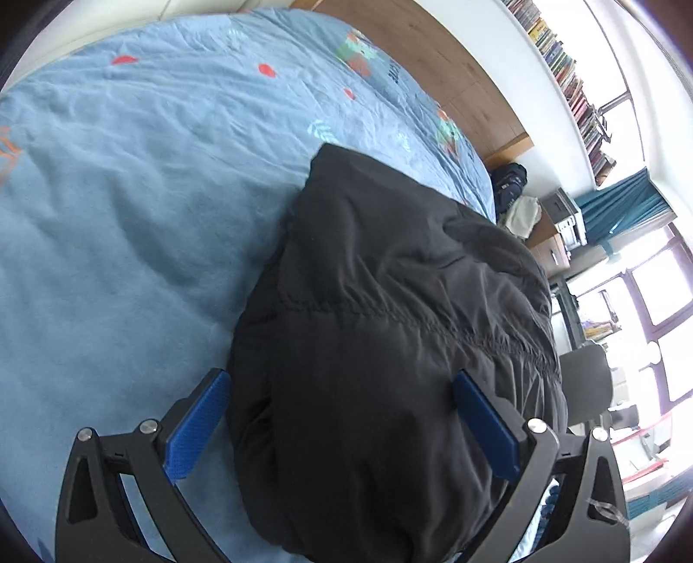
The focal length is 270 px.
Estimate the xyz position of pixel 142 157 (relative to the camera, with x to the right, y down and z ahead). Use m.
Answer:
(-0.164, -0.109, 0.150)

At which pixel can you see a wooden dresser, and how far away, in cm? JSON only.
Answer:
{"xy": [550, 247], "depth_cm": 140.2}

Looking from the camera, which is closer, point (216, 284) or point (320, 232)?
point (320, 232)

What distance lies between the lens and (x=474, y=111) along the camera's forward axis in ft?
3.603

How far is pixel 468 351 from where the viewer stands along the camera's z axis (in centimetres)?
12.6

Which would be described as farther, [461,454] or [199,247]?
[199,247]

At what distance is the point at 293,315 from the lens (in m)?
0.107

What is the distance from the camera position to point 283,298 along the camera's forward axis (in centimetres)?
11.2

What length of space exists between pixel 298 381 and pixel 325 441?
0.025m

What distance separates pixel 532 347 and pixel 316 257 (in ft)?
0.610

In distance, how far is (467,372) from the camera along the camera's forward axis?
98mm

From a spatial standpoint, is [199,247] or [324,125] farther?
[324,125]

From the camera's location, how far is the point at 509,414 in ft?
0.228

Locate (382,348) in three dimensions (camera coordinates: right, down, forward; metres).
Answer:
(0.015, 0.022, 0.100)

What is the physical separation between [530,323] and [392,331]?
16.6 cm

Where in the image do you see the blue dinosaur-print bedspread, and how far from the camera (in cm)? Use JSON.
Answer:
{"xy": [129, 195], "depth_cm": 13.2}

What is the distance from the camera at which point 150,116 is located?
164 mm

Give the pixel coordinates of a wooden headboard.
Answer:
(455, 73)

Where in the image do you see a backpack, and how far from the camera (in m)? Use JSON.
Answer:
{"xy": [509, 182], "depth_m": 1.268}

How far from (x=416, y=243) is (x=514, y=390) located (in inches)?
4.33

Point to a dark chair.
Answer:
[584,381]

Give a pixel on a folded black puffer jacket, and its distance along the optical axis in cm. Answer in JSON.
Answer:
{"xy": [390, 328], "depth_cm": 10.6}

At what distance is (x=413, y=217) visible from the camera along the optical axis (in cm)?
16.1
